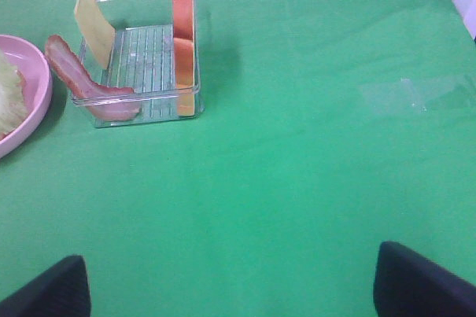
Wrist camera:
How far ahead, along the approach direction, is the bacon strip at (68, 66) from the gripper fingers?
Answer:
305 millimeters more.
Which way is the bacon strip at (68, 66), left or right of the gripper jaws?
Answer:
The answer is left.
